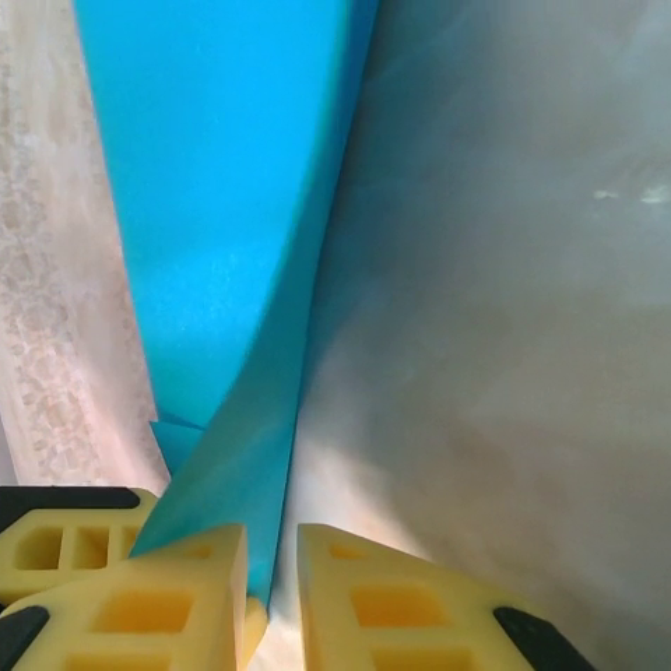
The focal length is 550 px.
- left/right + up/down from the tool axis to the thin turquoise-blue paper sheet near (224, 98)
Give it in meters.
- 0.009m left and 0.069m up to line up with the thin turquoise-blue paper sheet.
